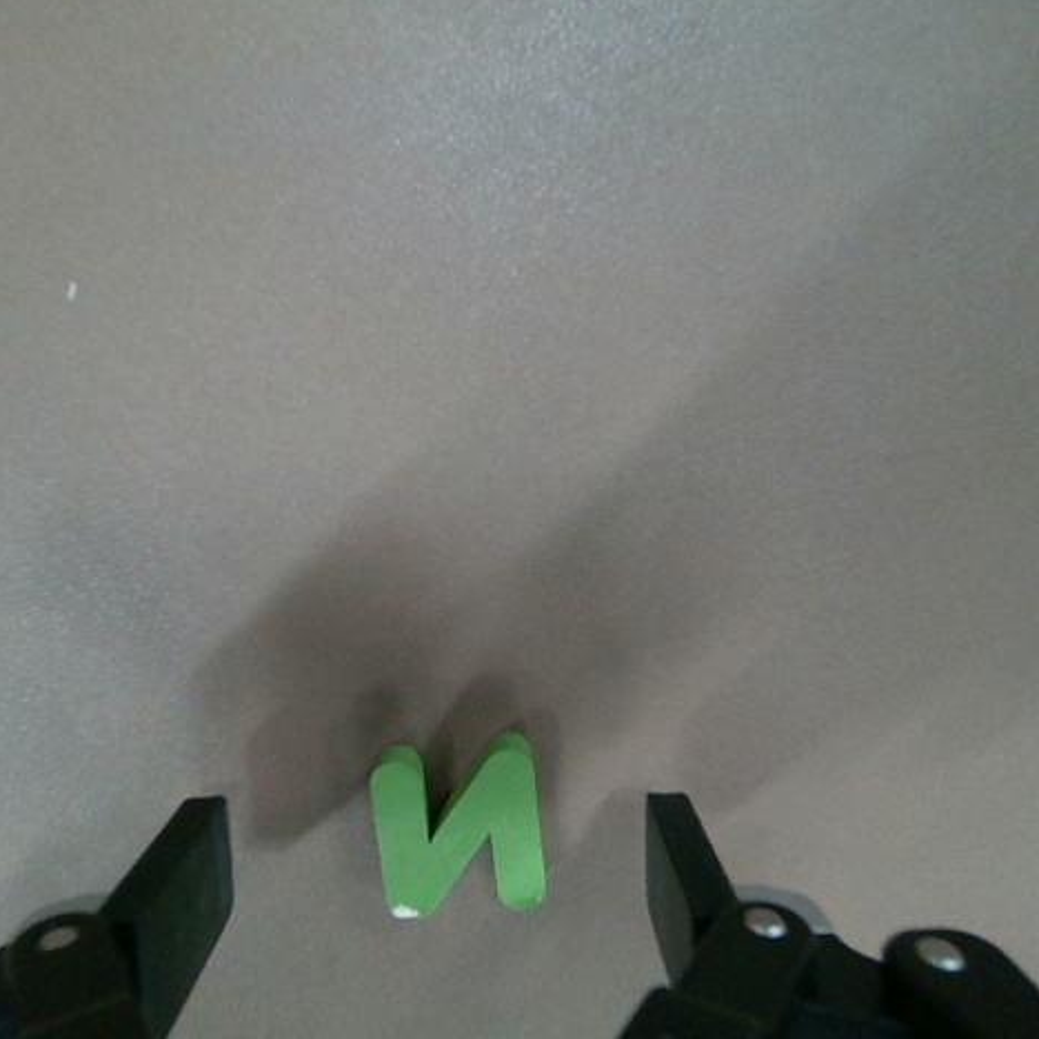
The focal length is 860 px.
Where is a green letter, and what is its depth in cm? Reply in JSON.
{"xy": [460, 829], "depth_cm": 15.8}
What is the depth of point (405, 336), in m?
0.149
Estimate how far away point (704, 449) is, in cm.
15.4
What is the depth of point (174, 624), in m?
0.156
